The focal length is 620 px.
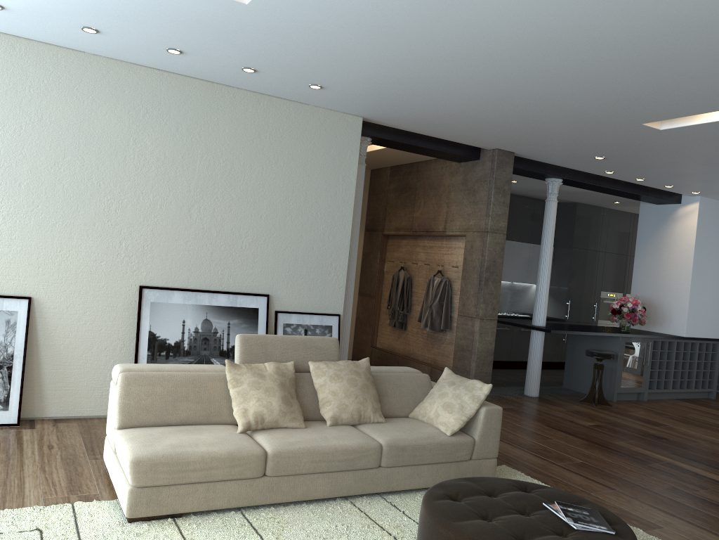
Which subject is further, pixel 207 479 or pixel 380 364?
pixel 380 364

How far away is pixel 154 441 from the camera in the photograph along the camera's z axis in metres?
3.55

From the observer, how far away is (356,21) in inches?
151

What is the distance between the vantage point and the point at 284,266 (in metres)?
6.00

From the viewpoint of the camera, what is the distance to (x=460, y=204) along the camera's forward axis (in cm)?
767

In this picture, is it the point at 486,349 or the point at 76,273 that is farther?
the point at 486,349

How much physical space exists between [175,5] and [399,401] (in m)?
3.13

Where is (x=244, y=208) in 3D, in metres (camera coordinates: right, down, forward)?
(-1.06, -0.57, 5.77)

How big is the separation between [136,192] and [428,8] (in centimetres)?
301

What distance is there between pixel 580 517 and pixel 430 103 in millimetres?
3704

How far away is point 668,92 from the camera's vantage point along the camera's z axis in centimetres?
458

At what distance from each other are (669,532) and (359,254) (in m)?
6.36

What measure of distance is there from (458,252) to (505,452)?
9.75 ft

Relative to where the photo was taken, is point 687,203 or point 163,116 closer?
point 163,116

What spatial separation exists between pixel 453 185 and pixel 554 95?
9.59 ft

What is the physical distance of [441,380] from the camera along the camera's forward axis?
15.8 feet

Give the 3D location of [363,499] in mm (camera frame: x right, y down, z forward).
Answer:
(25, 1463, 3973)

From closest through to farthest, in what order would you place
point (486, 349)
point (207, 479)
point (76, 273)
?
point (207, 479) < point (76, 273) < point (486, 349)

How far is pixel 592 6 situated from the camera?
3311mm

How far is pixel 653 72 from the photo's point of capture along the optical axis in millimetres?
4205

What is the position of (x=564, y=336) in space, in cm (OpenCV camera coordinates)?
(364, 118, 1106)

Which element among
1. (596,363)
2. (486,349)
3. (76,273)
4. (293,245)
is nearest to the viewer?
(76,273)

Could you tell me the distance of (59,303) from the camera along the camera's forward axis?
5.07 m
